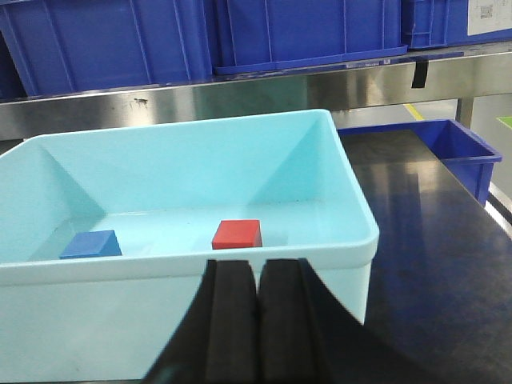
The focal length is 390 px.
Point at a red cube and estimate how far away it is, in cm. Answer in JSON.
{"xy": [238, 234], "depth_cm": 32.2}
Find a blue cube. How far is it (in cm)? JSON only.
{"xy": [90, 244], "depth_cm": 33.7}
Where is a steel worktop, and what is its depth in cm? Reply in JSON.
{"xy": [432, 264], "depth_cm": 32.2}
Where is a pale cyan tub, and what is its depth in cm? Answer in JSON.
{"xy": [81, 319], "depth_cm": 22.6}
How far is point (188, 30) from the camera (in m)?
0.61
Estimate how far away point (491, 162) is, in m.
0.68
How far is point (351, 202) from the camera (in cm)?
24.7
